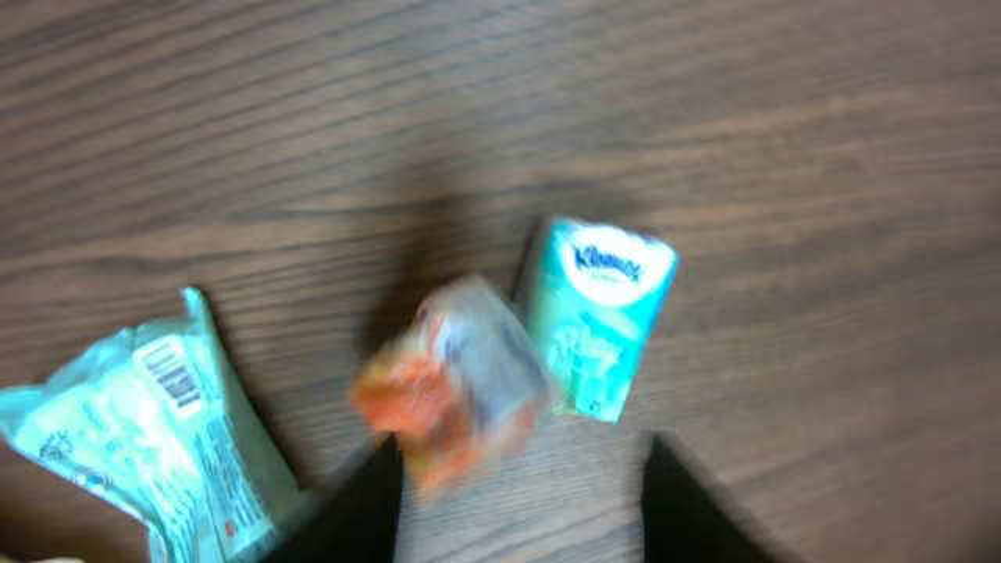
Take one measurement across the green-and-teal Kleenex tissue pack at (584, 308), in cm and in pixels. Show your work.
Actual size ≈ 6.1 cm
Opposite edges: (558, 380), (616, 227)
Size in pixels = √((616 - 558)² + (380 - 227)²) = 164 px
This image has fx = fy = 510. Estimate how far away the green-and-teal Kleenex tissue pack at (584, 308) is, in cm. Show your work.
Distance from the camera = focal length × actual size / size in pixels = 510 × 6.1 / 164 = 19.0 cm
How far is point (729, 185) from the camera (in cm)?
21.0
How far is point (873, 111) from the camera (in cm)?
20.8
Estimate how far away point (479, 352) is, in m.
0.146
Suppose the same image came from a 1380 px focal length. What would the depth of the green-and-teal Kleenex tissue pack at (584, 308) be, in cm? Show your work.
Distance from the camera = focal length × actual size / size in pixels = 1380 × 6.1 / 164 = 51.3 cm
